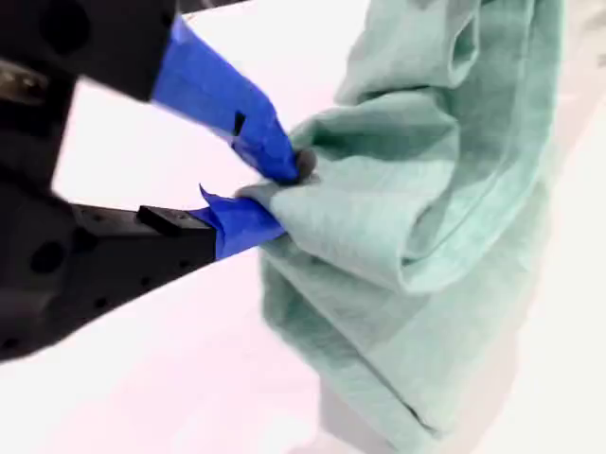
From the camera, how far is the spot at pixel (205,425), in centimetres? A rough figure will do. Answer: around 22 cm
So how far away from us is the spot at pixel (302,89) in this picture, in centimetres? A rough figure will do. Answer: around 38 cm
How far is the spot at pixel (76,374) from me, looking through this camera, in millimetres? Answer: around 279 mm
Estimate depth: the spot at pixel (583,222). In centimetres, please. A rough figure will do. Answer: around 19 cm
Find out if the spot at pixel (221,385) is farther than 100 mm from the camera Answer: yes
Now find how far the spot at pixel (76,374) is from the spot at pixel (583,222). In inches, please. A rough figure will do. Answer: around 13 in
